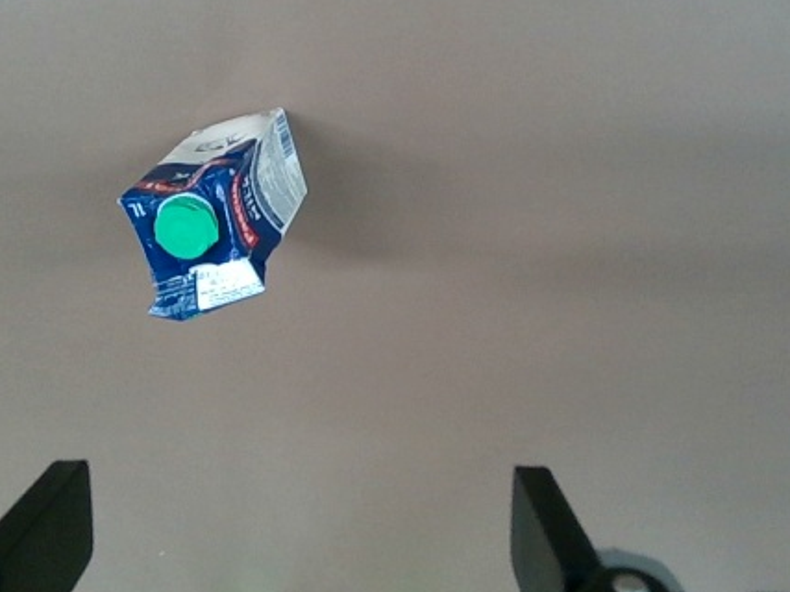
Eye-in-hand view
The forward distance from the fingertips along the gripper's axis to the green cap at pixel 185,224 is 218 millimeters.
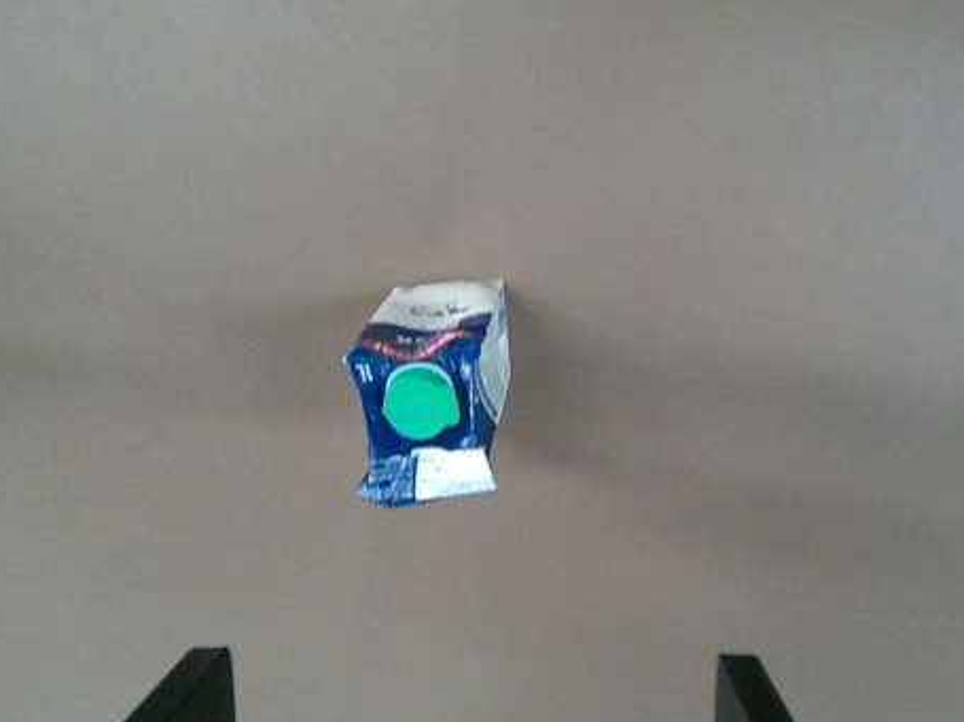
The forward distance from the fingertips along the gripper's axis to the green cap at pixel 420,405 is 215 millimeters.
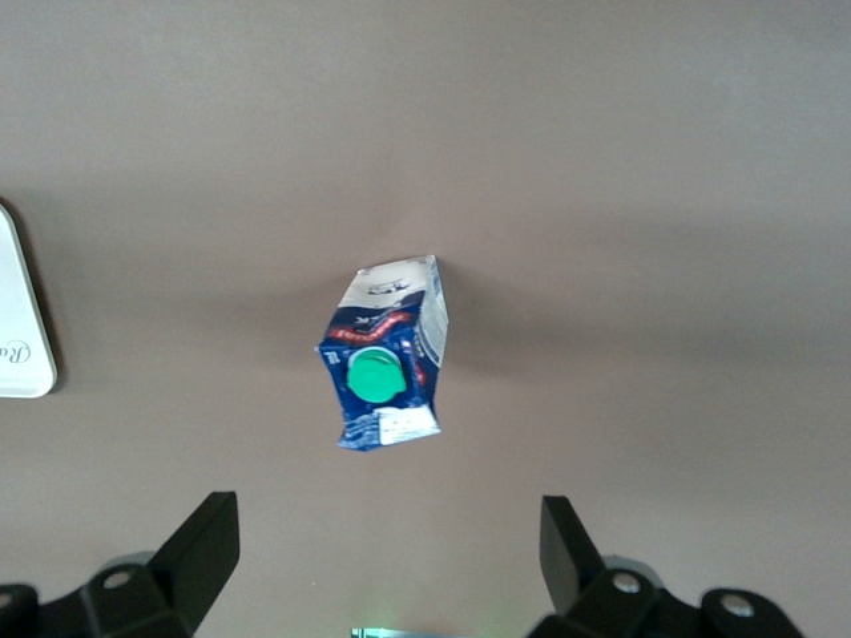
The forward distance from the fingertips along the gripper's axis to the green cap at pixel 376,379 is 156 millimeters.
